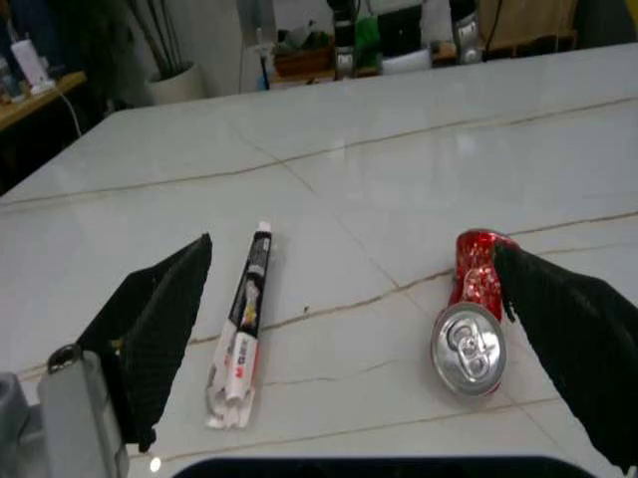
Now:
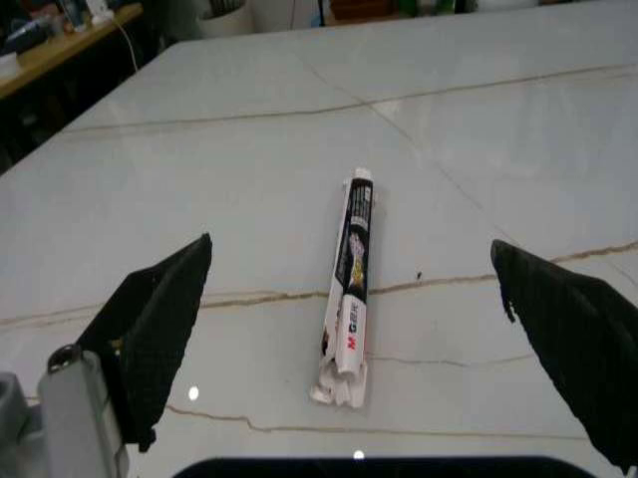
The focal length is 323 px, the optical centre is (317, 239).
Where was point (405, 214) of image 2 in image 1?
[302, 257]
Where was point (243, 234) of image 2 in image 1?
hidden
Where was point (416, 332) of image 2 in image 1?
[299, 357]
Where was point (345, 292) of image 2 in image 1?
[237, 330]
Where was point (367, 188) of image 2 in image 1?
[266, 239]
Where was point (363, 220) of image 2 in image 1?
[260, 267]
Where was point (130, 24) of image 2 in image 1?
[72, 91]
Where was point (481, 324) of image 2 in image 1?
[351, 343]
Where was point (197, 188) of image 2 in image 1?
[124, 251]
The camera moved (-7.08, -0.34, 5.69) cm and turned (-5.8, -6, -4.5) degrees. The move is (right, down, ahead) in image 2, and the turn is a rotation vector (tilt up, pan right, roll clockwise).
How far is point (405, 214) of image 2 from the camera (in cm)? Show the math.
Match in image 1: (302, 257)
Lens distortion: small
With the camera's turn undone = (302, 257) rotated by (5.8, 6, 4.5) degrees = (336, 224)
Disparity in x = 336 - 405 = -69 px
Pixels from centre = 336 - 317 = 19 px
Depth = (focal length * move right - pixels from centre * move ahead) / disparity = (323 * (-7.08) - 19 * 5.69) / (-69) = (-2286.84 - 108.11) / (-69) = -2394.95 / (-69) = 34.7 cm
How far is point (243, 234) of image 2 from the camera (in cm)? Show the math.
Match in image 1: hidden, so can't triangulate
Depth by eye: about 37.6 cm
